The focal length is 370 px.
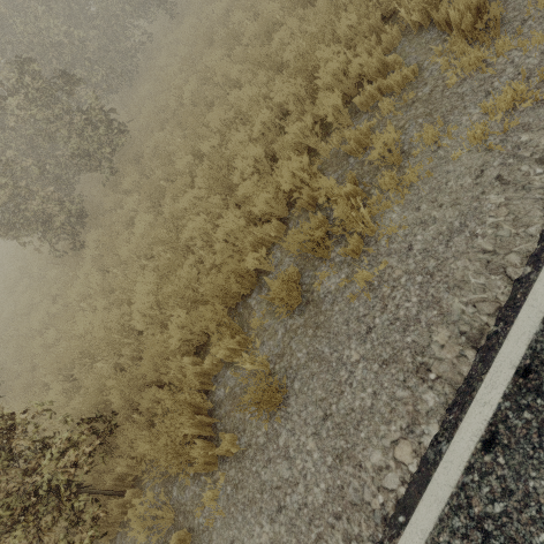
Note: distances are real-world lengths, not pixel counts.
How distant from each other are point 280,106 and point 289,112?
428 mm

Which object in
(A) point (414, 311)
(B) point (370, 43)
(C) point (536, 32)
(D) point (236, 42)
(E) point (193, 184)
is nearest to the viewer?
(A) point (414, 311)

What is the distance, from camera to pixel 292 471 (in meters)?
3.68

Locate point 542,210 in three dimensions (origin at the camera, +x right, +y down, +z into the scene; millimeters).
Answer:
(2366, -538, 3019)

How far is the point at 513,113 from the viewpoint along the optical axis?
142 inches

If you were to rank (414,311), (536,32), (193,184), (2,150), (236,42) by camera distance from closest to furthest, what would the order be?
(414,311), (536,32), (193,184), (236,42), (2,150)

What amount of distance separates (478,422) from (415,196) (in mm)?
2520

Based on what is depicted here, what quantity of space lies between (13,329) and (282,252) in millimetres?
11857

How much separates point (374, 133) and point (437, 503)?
446 centimetres

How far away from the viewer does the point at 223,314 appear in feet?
16.2

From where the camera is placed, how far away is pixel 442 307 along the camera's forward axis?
131 inches

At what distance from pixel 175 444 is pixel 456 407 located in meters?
3.42

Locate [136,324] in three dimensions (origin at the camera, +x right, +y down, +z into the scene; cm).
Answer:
(-235, 94, 676)

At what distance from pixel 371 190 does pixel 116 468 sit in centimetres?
528

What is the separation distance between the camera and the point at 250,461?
4109 mm

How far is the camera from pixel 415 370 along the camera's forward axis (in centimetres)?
324

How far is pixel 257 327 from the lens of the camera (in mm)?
5027

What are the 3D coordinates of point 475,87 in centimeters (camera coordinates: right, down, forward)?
(240, -217, 420)

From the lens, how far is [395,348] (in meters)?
3.47

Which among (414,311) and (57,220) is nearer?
(414,311)

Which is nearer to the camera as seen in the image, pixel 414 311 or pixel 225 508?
pixel 414 311

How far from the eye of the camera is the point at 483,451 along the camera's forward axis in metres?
2.47

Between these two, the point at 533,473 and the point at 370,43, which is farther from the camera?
the point at 370,43
